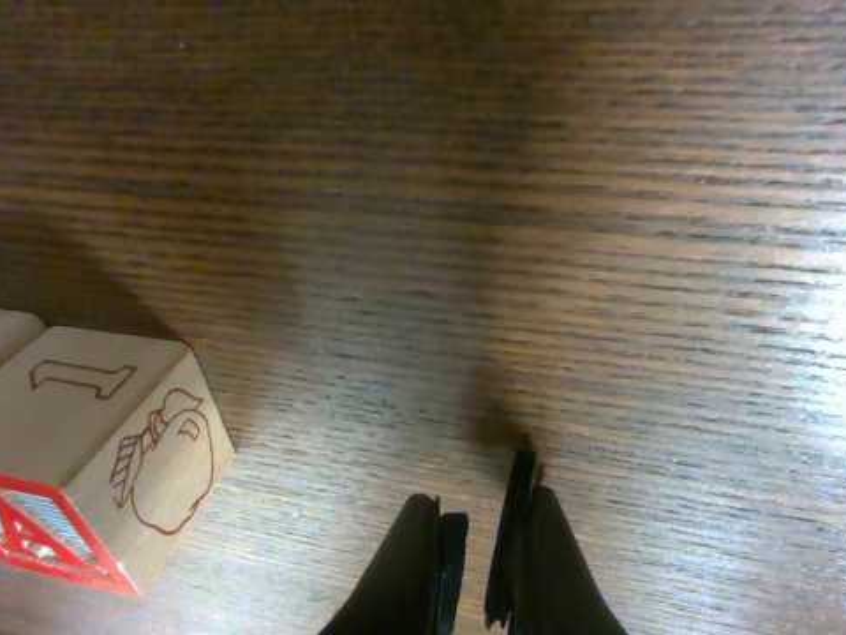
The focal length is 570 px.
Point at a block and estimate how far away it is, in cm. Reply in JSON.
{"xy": [73, 459], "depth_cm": 7.9}
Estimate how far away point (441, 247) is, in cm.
7.4
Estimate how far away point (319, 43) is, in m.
0.062
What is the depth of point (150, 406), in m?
0.090
